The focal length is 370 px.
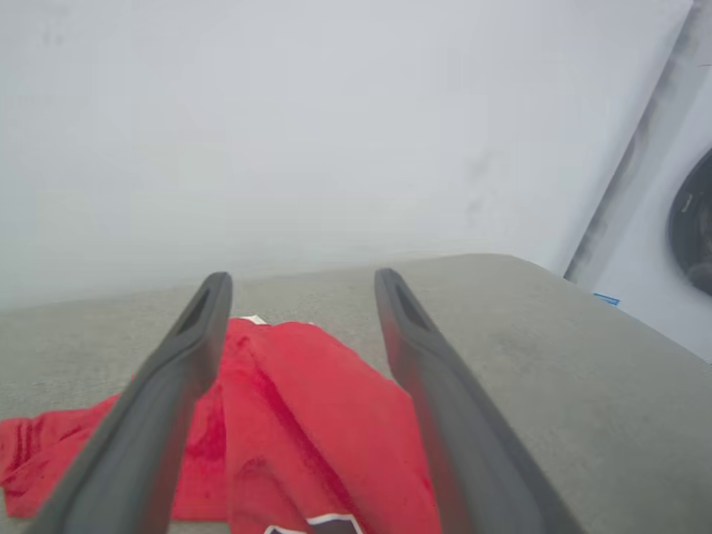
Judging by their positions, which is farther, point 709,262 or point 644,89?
point 709,262

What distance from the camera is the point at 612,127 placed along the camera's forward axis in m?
0.96

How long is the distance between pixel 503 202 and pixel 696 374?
532 mm

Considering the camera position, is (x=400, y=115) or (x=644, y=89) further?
(x=644, y=89)

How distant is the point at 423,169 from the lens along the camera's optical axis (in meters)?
0.71

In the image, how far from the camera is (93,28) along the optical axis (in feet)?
1.23

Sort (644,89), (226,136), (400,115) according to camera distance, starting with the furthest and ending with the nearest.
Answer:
(644,89) > (400,115) > (226,136)

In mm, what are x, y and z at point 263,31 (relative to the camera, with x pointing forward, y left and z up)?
(467, 123, 317)

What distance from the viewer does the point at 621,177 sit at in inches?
39.58

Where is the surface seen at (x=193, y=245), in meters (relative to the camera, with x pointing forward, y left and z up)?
(0.553, 0.257, 0.034)

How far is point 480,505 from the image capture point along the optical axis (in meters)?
0.05

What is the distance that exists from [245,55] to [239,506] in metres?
0.51

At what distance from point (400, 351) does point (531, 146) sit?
893 mm

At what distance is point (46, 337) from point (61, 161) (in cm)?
25.4

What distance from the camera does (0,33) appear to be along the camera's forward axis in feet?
1.10

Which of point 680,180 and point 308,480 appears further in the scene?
point 680,180

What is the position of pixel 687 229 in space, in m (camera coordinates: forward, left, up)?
(1.053, -0.911, 0.103)

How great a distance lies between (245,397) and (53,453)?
0.396ft

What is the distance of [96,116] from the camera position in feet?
1.36

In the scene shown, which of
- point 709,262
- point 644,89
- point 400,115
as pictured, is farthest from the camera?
point 709,262

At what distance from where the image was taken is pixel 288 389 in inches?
9.20

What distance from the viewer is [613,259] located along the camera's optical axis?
3.568ft
